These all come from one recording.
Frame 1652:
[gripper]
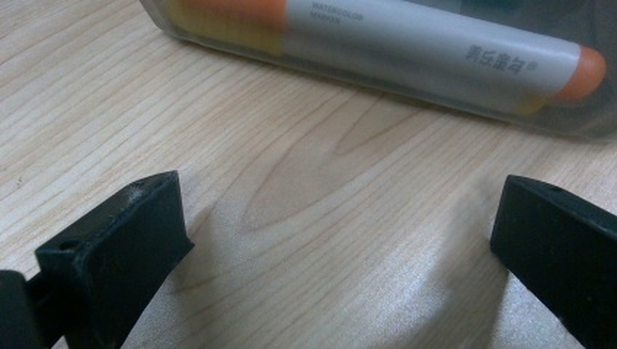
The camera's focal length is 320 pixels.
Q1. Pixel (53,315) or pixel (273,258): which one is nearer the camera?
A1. pixel (53,315)

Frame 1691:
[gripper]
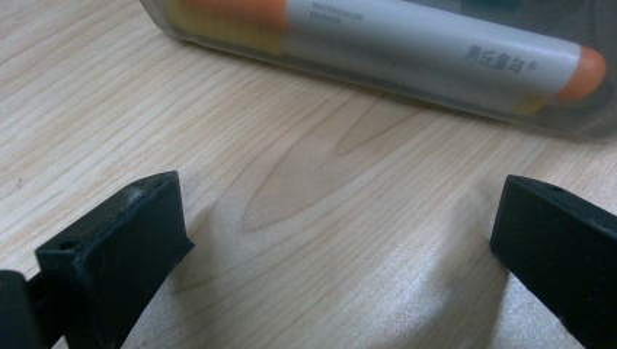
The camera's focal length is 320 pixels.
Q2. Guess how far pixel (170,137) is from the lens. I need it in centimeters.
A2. 11.4

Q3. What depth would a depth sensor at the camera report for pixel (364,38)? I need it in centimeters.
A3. 10.0

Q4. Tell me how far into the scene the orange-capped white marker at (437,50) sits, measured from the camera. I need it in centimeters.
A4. 9.7

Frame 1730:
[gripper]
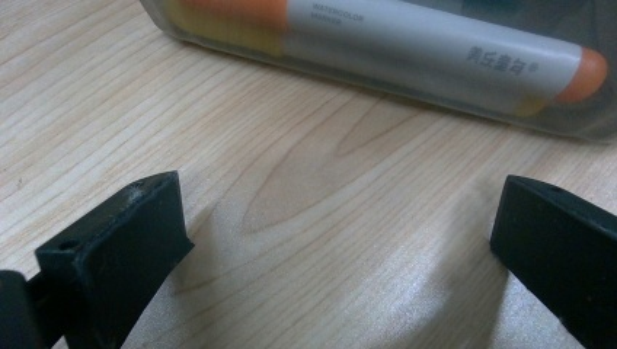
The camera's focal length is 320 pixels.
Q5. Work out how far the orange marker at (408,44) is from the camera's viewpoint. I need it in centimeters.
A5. 9.8

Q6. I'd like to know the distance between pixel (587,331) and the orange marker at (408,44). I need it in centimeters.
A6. 8.3

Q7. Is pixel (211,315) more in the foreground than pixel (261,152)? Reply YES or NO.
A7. YES

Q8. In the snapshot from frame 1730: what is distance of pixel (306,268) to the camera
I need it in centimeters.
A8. 9.6

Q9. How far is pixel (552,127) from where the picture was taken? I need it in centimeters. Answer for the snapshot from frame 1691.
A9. 11.4

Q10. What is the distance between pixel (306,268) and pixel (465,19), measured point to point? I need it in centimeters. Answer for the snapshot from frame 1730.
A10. 8.9

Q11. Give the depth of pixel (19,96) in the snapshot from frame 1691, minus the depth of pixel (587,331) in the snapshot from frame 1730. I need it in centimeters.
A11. 5.7

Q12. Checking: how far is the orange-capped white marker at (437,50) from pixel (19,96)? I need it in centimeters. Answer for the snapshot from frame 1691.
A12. 15.2

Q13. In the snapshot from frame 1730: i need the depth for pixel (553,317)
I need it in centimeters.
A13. 9.1

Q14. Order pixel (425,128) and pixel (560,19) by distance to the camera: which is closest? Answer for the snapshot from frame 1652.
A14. pixel (425,128)

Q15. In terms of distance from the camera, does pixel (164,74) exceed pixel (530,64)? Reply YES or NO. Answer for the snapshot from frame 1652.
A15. YES

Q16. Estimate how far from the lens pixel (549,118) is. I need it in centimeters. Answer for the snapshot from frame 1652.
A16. 11.0

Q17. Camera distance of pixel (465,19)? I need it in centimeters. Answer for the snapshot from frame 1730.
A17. 9.5

